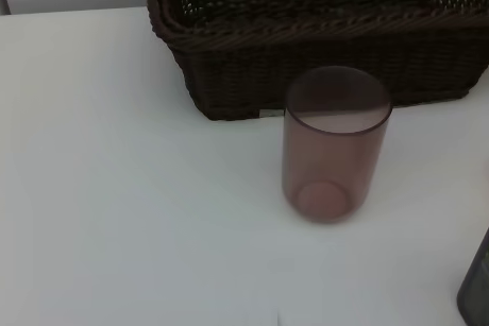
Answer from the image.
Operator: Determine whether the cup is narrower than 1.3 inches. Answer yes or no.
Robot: No.
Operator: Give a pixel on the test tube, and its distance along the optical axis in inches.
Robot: Test tube not visible.
